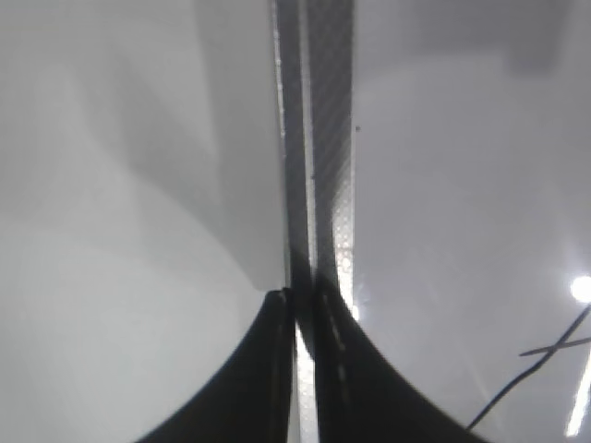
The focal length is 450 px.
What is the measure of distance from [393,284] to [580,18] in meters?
0.074

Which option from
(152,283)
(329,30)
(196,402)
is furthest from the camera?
(152,283)

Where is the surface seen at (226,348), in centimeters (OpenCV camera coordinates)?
(-2.0, 4.2, 13.5)

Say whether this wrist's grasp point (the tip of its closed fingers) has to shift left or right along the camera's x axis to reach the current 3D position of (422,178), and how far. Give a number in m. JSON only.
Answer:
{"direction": "right", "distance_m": 0.028}

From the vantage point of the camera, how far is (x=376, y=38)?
0.318ft

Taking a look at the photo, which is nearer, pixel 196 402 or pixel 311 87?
pixel 196 402

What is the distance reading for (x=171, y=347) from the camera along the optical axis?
133 mm

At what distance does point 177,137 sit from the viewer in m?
0.107

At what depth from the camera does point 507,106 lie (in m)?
0.105

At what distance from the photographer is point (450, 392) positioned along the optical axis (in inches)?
5.45

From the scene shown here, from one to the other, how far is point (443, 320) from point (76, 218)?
10.1cm

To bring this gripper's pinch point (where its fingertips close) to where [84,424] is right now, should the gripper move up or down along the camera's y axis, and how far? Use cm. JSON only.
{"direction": "down", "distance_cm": 3.3}

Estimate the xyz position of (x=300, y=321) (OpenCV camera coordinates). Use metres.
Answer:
(0.001, 0.031, 0.121)

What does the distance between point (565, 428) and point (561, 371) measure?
0.026 m

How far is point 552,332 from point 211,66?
11.7cm

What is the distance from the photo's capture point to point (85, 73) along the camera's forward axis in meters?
0.100

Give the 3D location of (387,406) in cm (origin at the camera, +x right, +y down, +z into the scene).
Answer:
(1.4, 3.1, 7.0)

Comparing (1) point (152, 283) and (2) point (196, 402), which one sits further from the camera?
(1) point (152, 283)

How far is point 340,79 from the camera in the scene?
98 millimetres

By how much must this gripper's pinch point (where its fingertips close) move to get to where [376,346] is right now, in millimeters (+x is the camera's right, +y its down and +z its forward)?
(20, 5, 11)

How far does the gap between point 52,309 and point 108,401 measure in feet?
0.119

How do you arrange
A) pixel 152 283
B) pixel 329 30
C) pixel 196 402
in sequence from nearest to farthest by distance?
1. pixel 196 402
2. pixel 329 30
3. pixel 152 283

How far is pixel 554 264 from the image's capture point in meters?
0.121

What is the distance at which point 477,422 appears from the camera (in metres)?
0.143

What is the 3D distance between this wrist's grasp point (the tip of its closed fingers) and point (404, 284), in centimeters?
3.0

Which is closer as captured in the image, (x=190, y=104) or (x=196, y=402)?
(x=196, y=402)

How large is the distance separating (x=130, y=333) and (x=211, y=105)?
2.77 inches
